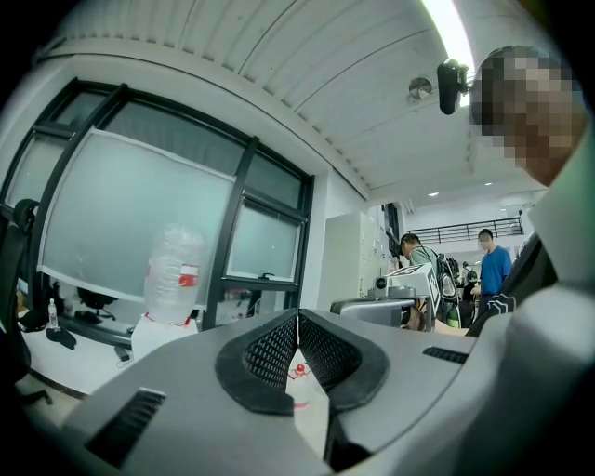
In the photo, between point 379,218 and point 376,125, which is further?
point 379,218

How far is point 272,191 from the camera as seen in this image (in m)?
1.673

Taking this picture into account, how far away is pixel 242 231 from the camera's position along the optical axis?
1.306 meters

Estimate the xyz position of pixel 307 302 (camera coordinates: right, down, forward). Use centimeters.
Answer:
(12.5, 70.8, 145.6)

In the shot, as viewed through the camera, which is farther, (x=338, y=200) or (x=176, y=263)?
(x=338, y=200)

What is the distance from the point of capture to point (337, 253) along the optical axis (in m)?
1.360

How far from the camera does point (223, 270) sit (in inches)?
42.89

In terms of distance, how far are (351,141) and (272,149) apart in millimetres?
1048

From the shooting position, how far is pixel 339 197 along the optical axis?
1.887 meters

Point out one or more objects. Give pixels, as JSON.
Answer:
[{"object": "dispenser", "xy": [160, 337]}]

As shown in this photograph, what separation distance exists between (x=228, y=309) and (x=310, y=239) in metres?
1.206

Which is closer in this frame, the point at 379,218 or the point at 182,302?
the point at 182,302

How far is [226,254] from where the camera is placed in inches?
44.26

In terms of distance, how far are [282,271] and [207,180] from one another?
120.1 cm

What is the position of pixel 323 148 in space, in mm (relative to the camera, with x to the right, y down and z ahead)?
(371, -1191, 1648)

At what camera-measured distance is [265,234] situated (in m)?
1.472

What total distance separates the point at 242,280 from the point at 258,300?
1.592 feet

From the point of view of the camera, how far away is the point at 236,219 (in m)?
1.226
